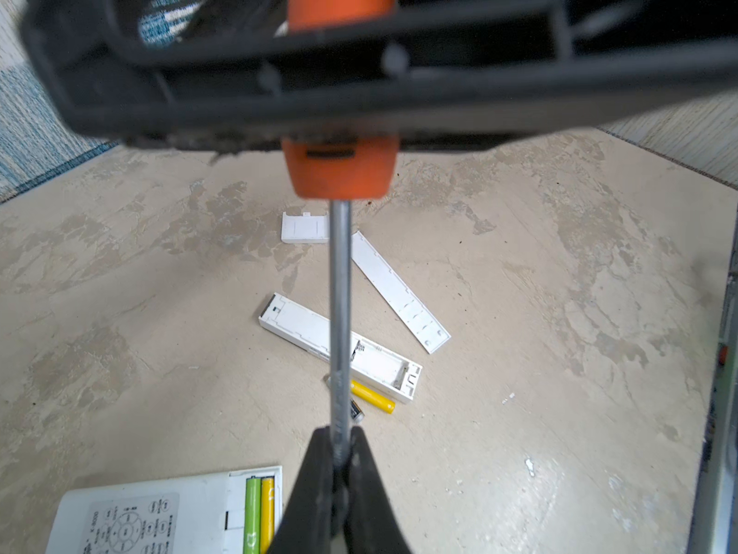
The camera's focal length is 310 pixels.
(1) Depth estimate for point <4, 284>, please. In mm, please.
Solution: ~282 mm.
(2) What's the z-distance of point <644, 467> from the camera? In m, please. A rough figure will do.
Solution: ~0.29 m.
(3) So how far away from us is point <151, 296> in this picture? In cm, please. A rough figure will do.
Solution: ~30 cm.
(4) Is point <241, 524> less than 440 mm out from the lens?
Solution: Yes.
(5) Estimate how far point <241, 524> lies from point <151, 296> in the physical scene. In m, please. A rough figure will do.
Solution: ~0.21 m.
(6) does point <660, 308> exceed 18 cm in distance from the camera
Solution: Yes.
